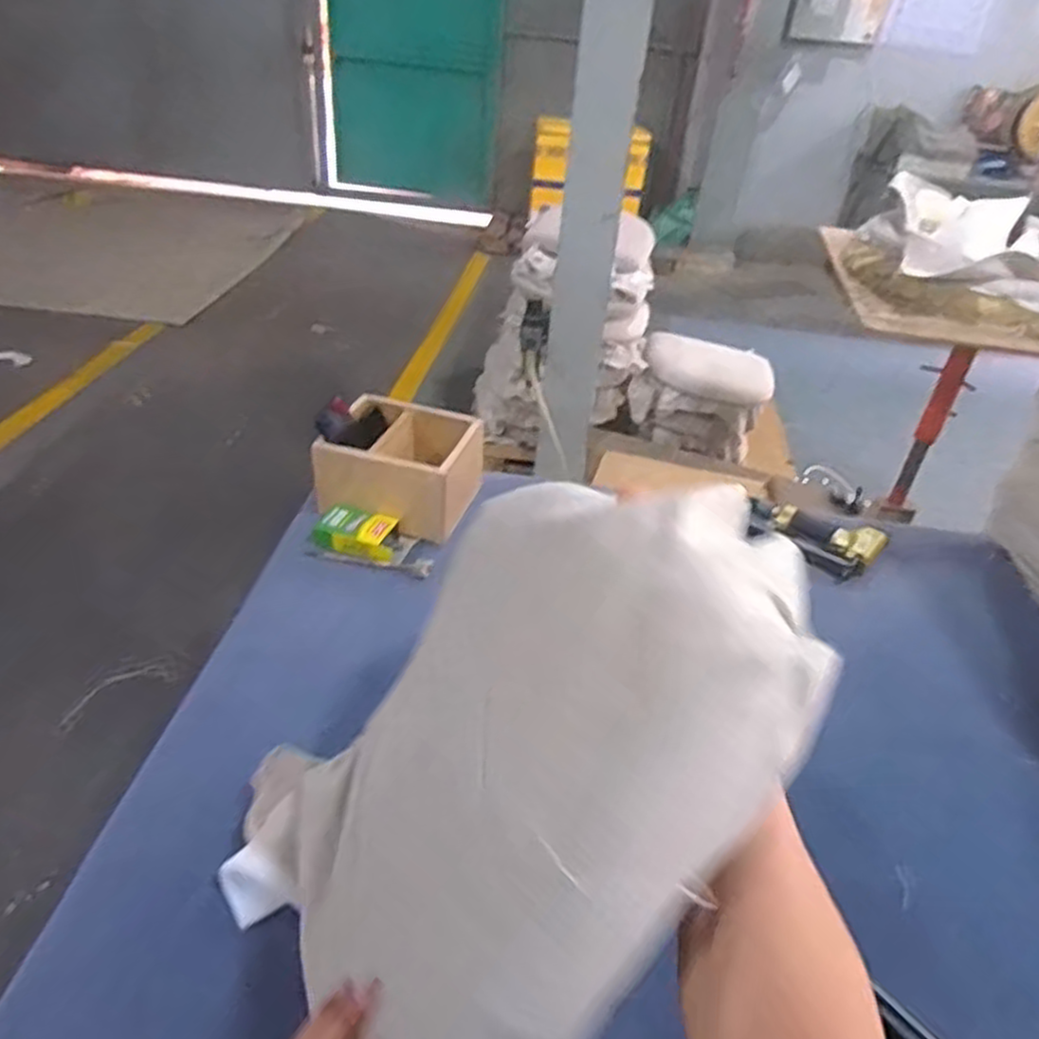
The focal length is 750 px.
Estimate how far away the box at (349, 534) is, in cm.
117.3
